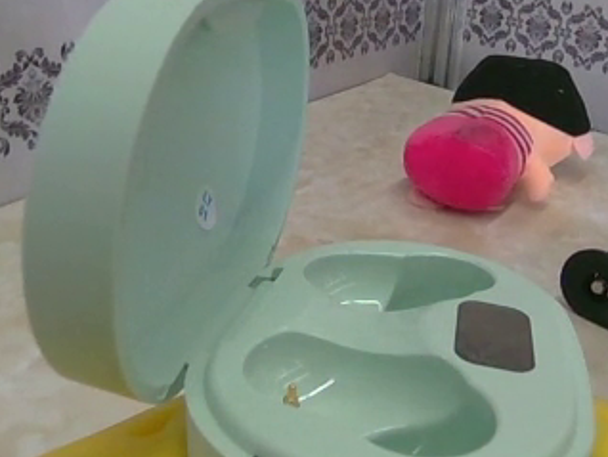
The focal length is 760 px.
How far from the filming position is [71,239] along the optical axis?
0.209ft

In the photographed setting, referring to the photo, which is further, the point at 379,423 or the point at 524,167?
the point at 524,167

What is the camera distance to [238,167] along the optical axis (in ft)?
0.34

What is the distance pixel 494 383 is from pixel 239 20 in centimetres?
5.1

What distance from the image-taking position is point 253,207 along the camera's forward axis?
108mm

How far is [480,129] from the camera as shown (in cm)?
53.9

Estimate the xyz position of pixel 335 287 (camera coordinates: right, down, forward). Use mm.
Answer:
(4, 8, 100)

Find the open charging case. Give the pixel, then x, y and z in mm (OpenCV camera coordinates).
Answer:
[390, 383], at (9, 16, 77)

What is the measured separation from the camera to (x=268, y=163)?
111 mm

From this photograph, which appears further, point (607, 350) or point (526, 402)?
point (607, 350)

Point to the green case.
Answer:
[394,440]

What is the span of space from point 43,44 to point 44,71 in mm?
19

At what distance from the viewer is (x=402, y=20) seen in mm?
853

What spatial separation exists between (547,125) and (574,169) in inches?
3.21

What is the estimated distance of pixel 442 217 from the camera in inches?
21.75

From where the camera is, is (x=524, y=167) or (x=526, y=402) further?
(x=524, y=167)

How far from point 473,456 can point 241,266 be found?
4.9cm

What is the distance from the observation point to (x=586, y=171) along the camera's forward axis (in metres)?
0.64

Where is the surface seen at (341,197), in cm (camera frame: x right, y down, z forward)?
(2.9, -2.4, 57.7)
